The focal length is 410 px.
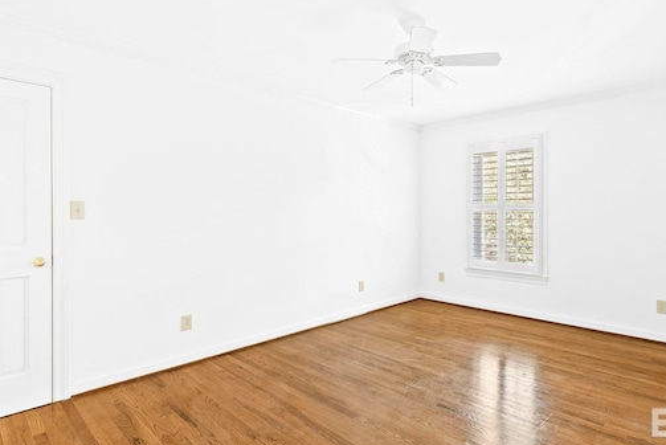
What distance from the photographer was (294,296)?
13.2ft

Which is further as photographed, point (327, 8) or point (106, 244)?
point (106, 244)

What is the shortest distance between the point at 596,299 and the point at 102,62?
15.3 feet

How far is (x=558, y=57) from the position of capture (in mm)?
2915

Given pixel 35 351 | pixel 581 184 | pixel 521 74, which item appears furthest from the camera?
pixel 581 184

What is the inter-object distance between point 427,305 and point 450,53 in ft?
10.4

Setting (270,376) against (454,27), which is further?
(270,376)

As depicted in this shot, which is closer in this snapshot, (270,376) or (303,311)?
(270,376)

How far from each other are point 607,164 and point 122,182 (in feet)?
13.8

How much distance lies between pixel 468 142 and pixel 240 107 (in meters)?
2.76

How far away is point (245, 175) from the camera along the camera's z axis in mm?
3616

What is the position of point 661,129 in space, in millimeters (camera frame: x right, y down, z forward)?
(2920, -830, 3408)

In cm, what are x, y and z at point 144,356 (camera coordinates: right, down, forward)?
(-136, 97, 309)

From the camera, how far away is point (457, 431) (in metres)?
2.17

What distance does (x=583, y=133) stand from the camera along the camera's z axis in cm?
389

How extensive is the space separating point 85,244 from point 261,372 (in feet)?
4.89

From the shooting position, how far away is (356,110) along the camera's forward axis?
14.9ft

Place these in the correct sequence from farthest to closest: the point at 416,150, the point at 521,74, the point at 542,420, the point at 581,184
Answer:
the point at 416,150, the point at 581,184, the point at 521,74, the point at 542,420

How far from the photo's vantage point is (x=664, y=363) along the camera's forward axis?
9.76 feet

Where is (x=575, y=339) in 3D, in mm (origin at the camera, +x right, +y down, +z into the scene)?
(2215, 1068, 3601)

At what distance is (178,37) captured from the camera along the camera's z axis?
9.02 ft

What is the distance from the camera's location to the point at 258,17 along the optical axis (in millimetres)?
2453

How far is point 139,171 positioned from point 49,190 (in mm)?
546
